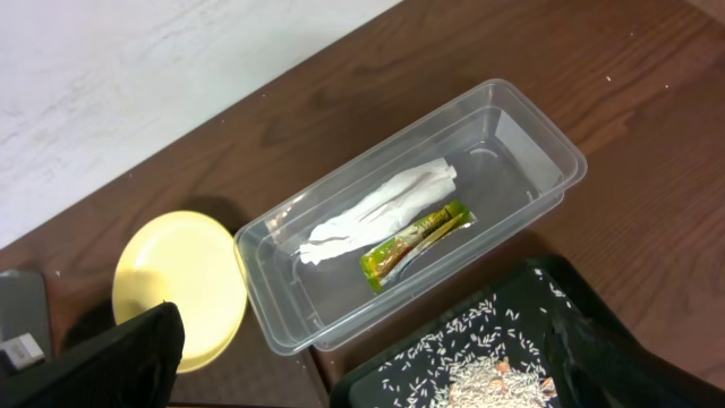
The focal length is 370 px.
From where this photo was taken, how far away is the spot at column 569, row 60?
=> 46.7 centimeters.
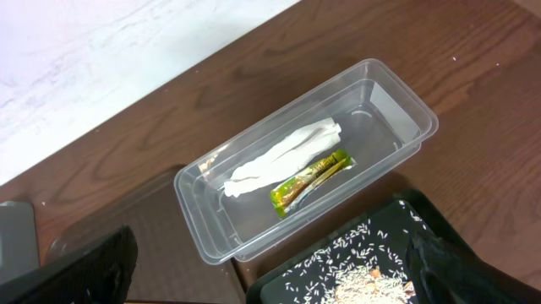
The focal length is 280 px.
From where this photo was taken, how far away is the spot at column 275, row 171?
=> 41.4 centimeters.
